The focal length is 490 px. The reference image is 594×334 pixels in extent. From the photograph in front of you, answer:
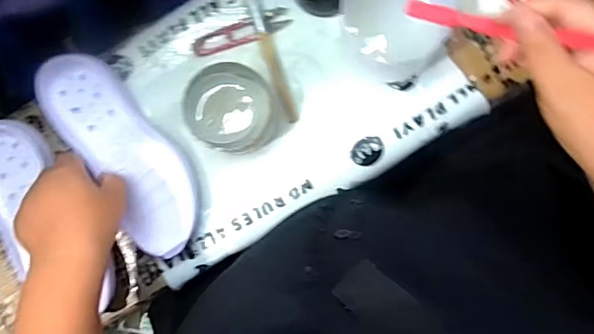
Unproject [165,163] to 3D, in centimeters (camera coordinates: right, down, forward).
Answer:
(-13.2, -0.4, 49.5)

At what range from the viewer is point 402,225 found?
15.20 inches

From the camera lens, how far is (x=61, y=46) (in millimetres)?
585

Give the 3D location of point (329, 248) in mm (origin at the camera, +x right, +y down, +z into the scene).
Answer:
(24, 59, 356)

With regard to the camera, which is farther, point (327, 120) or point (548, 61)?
point (327, 120)

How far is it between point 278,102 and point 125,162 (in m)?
0.16

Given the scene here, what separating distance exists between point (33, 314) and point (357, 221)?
0.821 feet

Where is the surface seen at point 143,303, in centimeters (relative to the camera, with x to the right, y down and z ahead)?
(-15.9, 14.1, 51.0)

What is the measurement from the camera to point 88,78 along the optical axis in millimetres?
492

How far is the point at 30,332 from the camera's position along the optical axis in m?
0.36

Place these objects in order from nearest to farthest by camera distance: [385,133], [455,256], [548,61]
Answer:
[548,61] → [455,256] → [385,133]

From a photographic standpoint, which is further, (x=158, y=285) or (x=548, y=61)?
(x=158, y=285)

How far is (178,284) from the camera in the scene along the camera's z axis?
0.51 metres

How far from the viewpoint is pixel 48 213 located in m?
0.40

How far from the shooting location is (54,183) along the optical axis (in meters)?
0.41

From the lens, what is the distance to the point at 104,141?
48.7 cm

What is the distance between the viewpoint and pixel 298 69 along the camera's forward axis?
0.50 m

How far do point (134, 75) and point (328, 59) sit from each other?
19.9 centimetres

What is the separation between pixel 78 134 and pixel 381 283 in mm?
336

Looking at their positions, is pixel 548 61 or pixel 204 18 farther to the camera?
pixel 204 18

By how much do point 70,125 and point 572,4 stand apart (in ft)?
1.43

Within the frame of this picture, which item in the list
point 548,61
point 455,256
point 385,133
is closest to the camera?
point 548,61

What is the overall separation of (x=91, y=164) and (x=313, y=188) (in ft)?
0.71
